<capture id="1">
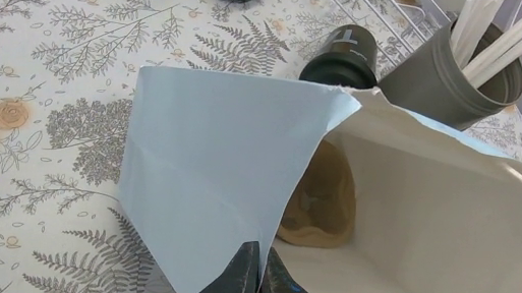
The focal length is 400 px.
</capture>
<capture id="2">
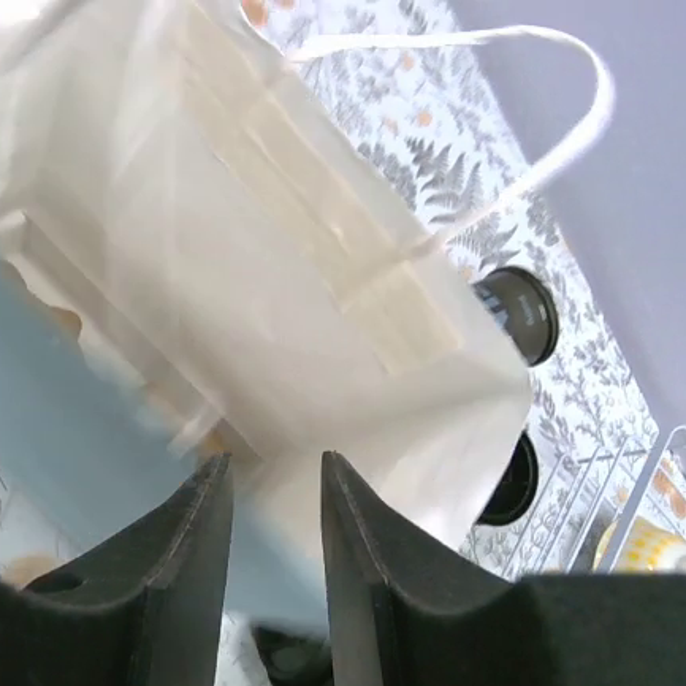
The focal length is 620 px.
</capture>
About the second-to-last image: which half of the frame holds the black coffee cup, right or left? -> right
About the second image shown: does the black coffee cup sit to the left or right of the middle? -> right
